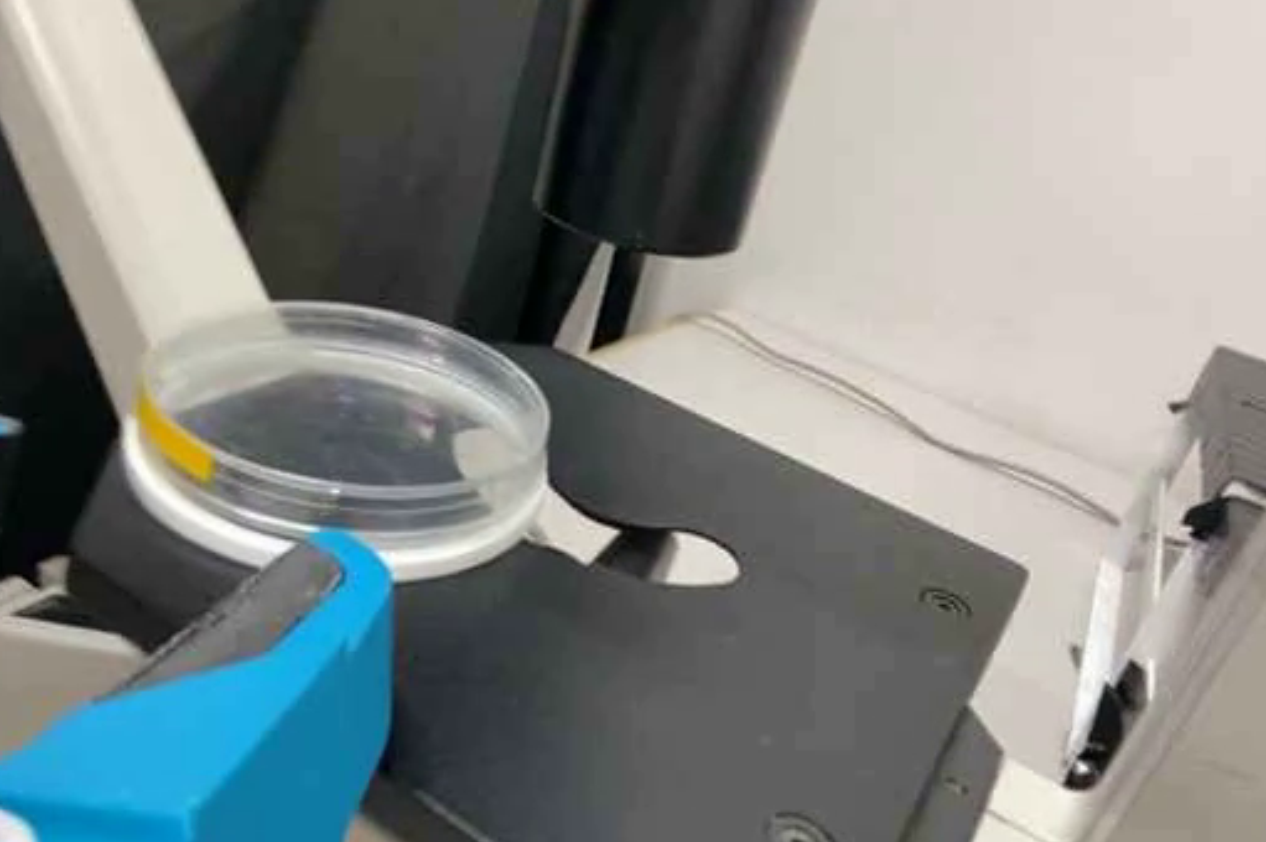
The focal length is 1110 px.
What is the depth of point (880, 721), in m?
0.23
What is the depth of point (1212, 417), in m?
0.52
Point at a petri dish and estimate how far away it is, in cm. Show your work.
Pixel: (288, 422)
Edge pixels: (134, 418), (543, 458)
Span in the image = √((543 - 134)² + (458 - 418)²) = 411 px
Real span ≈ 8.9 cm
Distance = focal length × real span / span in the image = 1110 × 8.9 / 411 = 24.0 cm
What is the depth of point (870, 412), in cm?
89.0
